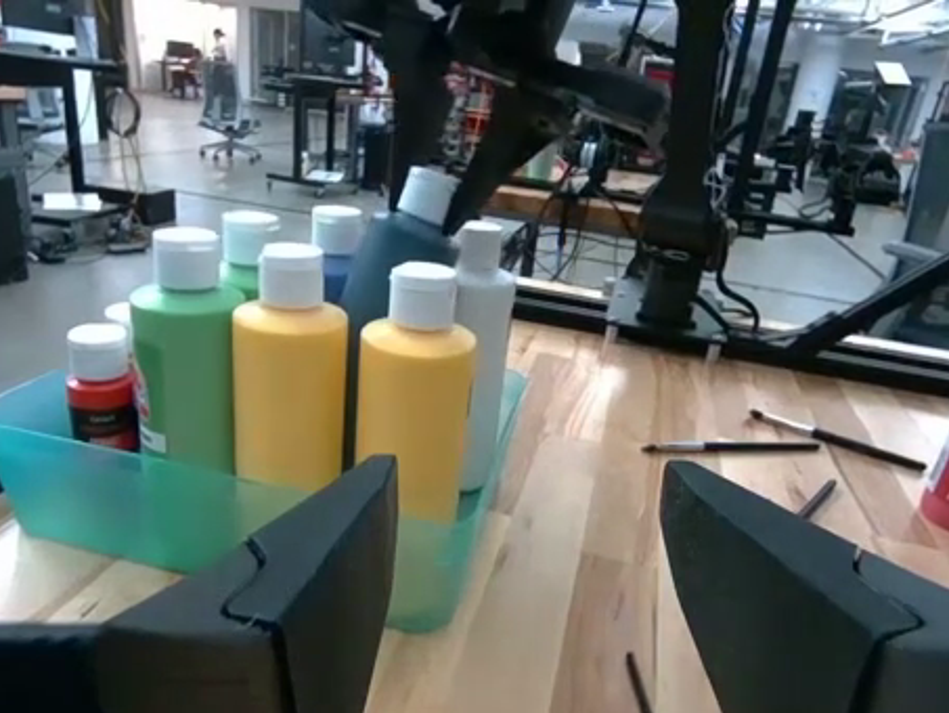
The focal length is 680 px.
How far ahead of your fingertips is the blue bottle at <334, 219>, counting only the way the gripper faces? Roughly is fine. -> 259 millimeters.
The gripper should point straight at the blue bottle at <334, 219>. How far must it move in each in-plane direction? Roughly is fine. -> Left 82 millimeters and up 16 millimeters.
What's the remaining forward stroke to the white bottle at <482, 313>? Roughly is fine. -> 274 millimeters.
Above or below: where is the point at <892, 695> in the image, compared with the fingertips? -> Below.
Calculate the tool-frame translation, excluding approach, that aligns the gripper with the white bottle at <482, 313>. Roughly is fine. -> Left 6 millimeters and down 38 millimeters.
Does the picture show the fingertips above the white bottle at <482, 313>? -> No.
